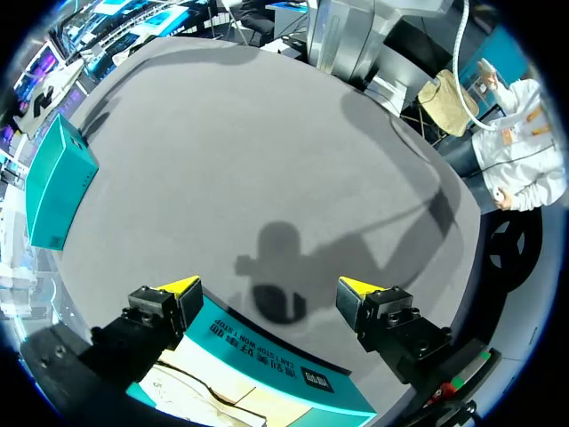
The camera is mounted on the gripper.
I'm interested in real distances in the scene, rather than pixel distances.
Tell me how far it is between the spot at pixel (x=185, y=83) and the spot at pixel (x=348, y=101). A rough figure will do.
About 45 cm.
Kindly provide the distance between the spot at pixel (x=188, y=113) and the spot at pixel (x=207, y=222). A rough figure will do.
About 27 cm.
The spot at pixel (x=188, y=302) or the spot at pixel (x=440, y=226), farther from camera?
The spot at pixel (x=440, y=226).
Which object lies further away from the lens, the spot at pixel (x=207, y=222) or the spot at pixel (x=348, y=101)?
The spot at pixel (x=348, y=101).
I need to know if the spot at pixel (x=188, y=113) is closer than 16 cm to the camera.
No.
Next: the spot at pixel (x=185, y=83) or the spot at pixel (x=430, y=141), which is closer to the camera?
The spot at pixel (x=185, y=83).
The spot at pixel (x=188, y=302) to the spot at pixel (x=430, y=141), how far? A rough figure will do.
About 196 cm.
